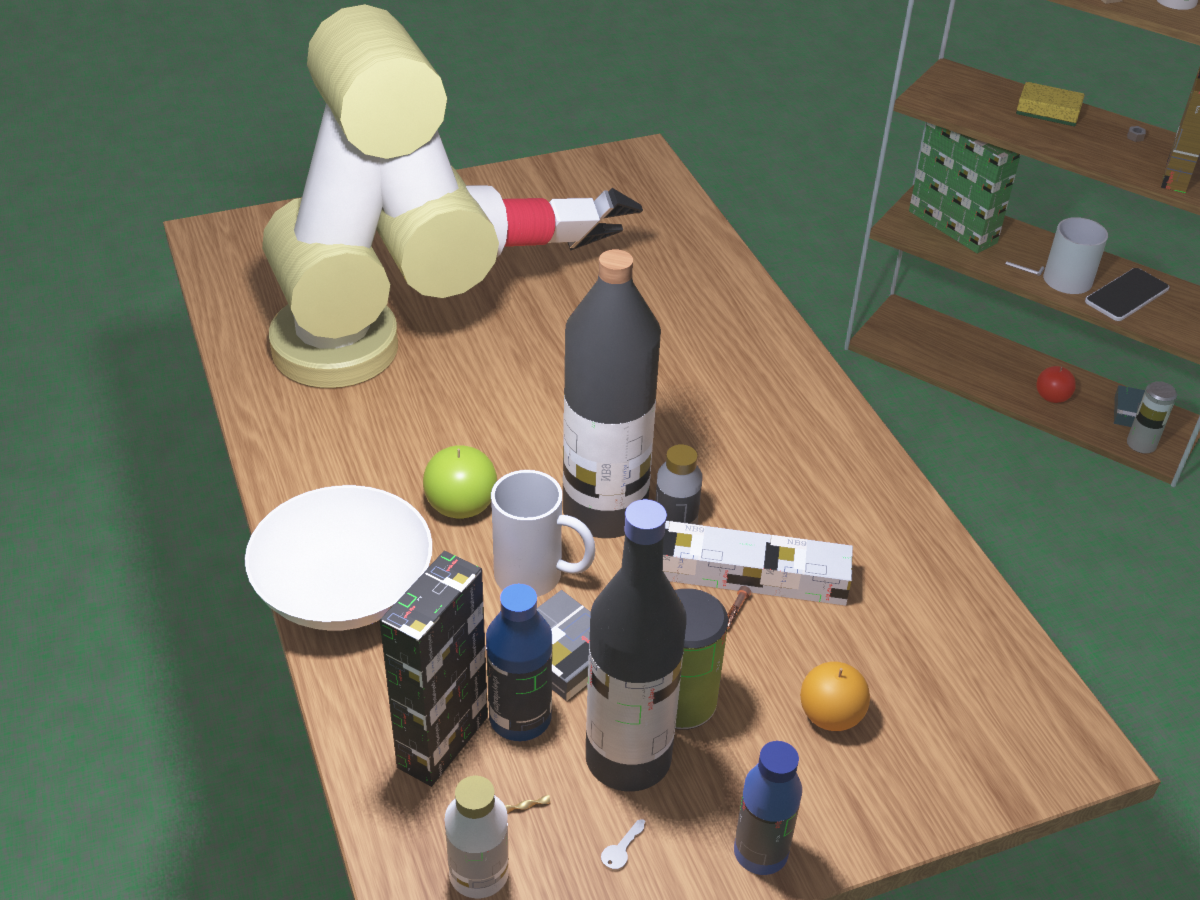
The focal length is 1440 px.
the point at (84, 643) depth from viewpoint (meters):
2.25
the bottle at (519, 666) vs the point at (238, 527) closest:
bottle at (519, 666)
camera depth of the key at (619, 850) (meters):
1.19
